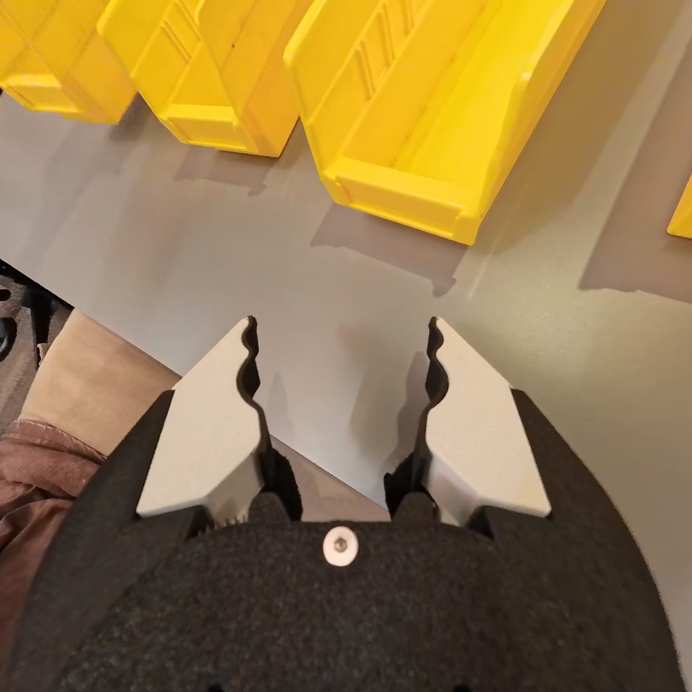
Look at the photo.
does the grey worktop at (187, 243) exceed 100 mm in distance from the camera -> yep
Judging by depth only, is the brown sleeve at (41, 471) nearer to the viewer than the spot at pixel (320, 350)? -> nope
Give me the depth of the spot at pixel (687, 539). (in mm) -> 126 mm
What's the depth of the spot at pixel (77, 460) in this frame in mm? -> 286 mm
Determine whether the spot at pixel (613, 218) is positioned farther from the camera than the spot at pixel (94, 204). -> nope
